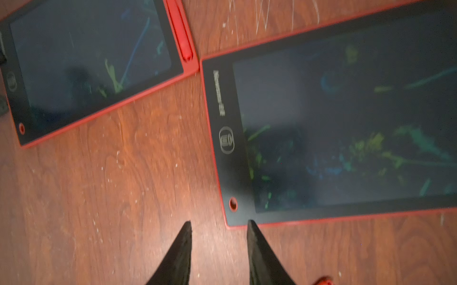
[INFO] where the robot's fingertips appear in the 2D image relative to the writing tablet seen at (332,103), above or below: below
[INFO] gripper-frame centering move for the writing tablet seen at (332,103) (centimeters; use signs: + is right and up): [9, 6]
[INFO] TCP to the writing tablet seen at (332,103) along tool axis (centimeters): 6
